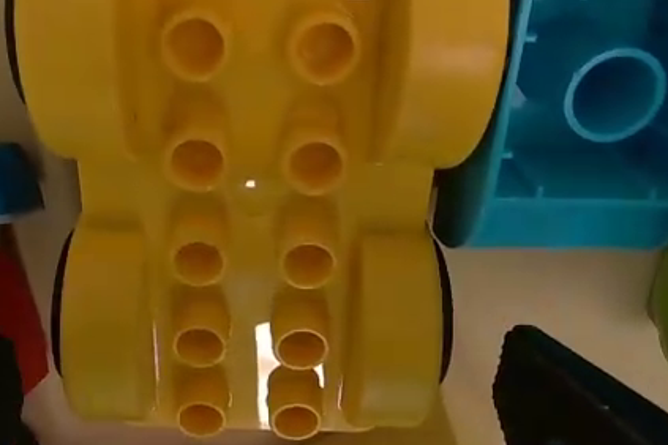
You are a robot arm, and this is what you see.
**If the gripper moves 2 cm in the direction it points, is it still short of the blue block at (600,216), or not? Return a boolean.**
false

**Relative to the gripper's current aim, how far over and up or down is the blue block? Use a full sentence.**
Lining up the fingers on the blue block means moving them 5.2 cm to the right and 2.2 cm up.

